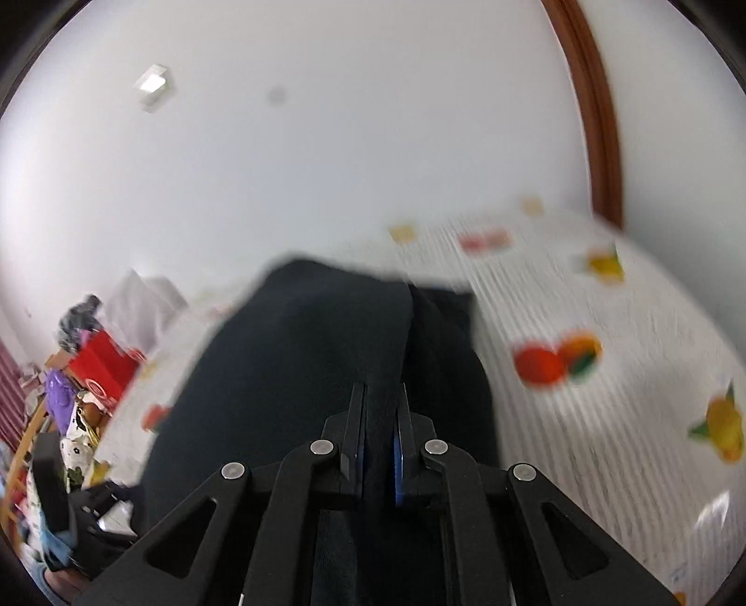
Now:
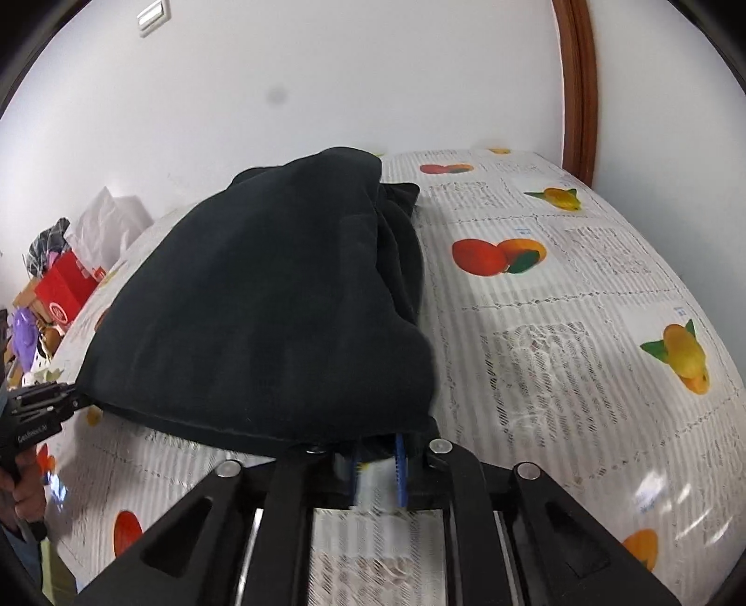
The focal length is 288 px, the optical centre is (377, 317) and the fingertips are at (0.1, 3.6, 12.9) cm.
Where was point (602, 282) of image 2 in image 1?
[652, 370]
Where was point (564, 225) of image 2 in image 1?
[612, 305]
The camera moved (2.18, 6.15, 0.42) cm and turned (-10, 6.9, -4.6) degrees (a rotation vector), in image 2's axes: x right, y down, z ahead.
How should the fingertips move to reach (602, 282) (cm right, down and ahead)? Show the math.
Match in image 1: (652, 370)
Lens distortion: too large to triangulate
Depth by eye ≈ 18.2 cm
Right of the camera ≈ 18.5 cm
Down from the camera ≈ -2.9 cm
Offset = (right, down, depth) - fingertips = (18.5, -2.9, 18.2) - (0.1, 3.6, 12.9) = (18.4, -6.5, 5.3) cm
Between the fingers? no
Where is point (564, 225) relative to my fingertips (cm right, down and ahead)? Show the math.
Match in image 1: (612, 305)
Lens distortion: too large to triangulate
Depth by eye ≈ 24.4 cm
Right of the camera ≈ 19.6 cm
Down from the camera ≈ -9.6 cm
Offset = (right, down, depth) - fingertips = (19.6, -9.6, 24.4) - (0.1, 3.6, 12.9) = (19.5, -13.2, 11.5) cm
Between the fingers? no
